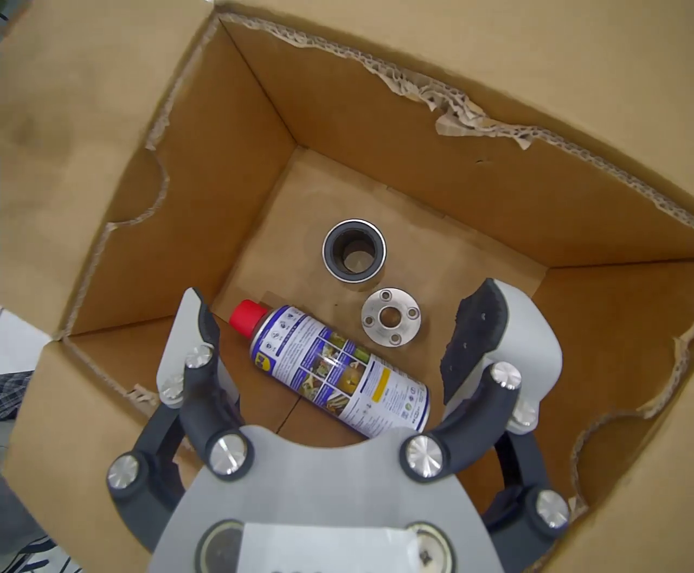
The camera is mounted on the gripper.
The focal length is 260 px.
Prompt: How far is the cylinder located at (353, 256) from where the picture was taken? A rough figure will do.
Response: 27 centimeters.

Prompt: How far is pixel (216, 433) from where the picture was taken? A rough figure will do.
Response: 6 centimeters.

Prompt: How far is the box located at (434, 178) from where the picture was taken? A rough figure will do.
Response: 20 centimeters.

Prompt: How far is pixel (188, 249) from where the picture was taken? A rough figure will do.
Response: 22 centimeters.

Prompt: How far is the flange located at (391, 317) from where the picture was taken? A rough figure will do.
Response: 25 centimeters.

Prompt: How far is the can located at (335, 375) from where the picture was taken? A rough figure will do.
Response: 21 centimeters.

